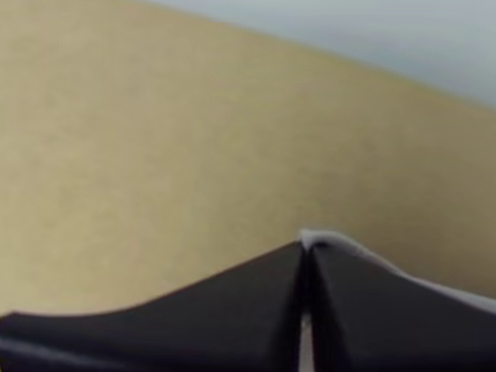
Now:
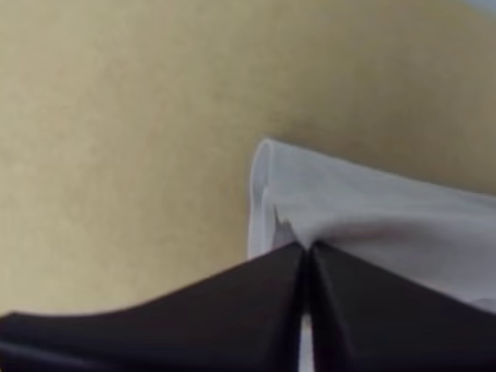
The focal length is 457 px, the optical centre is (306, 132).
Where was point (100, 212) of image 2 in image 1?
[178, 228]
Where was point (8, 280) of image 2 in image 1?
[104, 272]
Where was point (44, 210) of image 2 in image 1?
[135, 225]
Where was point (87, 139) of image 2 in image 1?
[168, 179]
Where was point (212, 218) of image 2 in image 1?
[261, 238]
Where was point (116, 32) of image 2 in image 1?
[185, 108]
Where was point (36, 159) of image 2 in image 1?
[128, 190]
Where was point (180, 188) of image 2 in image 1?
[237, 216]
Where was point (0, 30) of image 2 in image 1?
[95, 98]
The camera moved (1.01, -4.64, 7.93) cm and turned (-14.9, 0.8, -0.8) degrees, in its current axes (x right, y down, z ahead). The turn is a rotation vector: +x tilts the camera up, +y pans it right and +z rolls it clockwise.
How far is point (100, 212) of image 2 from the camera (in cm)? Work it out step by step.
Match in image 1: (178, 228)
Lens distortion: too large to triangulate
Depth by eye ≈ 18.0 cm
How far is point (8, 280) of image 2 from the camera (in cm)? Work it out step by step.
Match in image 1: (104, 272)
Lens distortion: too large to triangulate
Depth by eye ≈ 15.1 cm
